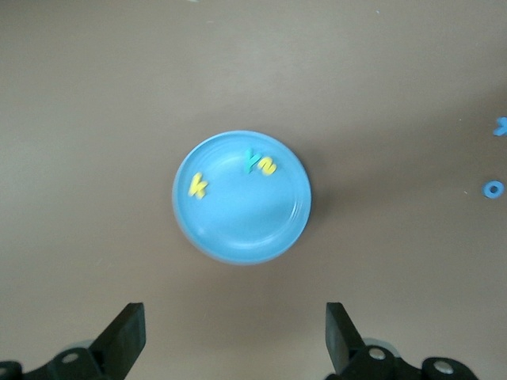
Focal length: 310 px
Q1. Any idea how wide the blue plate seen at (242, 193) is?
1) 97 mm 2) 47 mm 3) 198 mm
A1. 3) 198 mm

Q2. Give me the range from the camera to the blue plate seen at (242, 193).
1) 262 mm 2) 455 mm 3) 151 mm 4) 789 mm
A2. 2) 455 mm

